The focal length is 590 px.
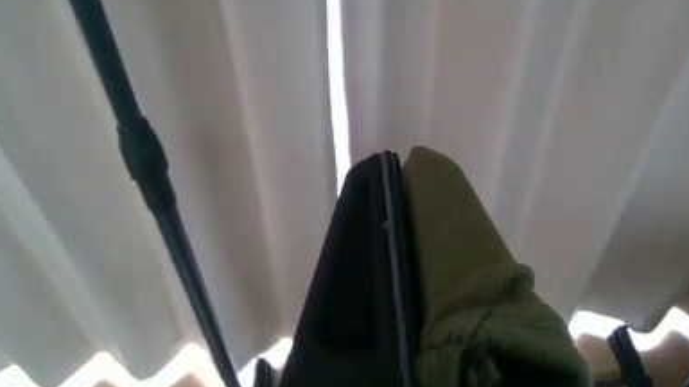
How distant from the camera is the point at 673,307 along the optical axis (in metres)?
1.078

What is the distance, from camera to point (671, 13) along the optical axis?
0.598 m

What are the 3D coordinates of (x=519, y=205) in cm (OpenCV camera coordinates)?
(25.8, 1.7, 86.2)

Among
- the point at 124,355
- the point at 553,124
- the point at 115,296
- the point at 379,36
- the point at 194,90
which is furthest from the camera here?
the point at 124,355

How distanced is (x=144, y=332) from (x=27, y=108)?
54.9 centimetres

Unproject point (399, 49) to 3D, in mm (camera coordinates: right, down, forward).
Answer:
(57, -154, 621)

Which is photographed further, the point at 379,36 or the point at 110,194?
the point at 110,194

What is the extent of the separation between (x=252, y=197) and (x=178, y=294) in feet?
0.920

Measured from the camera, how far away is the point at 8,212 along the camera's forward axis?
82.9 cm

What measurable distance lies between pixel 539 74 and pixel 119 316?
778 millimetres

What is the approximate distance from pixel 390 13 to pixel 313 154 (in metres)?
0.198

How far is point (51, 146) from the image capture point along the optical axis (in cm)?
69.0

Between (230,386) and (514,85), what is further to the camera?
(230,386)

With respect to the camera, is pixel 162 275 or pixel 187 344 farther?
pixel 187 344

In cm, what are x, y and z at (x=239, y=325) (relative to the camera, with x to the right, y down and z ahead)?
(-18.8, 23.4, 104.6)

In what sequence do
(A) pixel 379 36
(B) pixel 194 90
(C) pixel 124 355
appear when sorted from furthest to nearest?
(C) pixel 124 355
(B) pixel 194 90
(A) pixel 379 36

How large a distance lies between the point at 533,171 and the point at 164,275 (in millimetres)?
604

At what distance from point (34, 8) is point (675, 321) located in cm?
116.3

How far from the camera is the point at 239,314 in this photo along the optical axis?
1.022 m

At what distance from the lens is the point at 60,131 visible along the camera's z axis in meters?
0.683

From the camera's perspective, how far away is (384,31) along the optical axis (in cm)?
57.2

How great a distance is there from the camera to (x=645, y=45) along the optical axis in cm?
63.5

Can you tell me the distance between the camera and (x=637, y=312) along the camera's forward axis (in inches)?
43.72
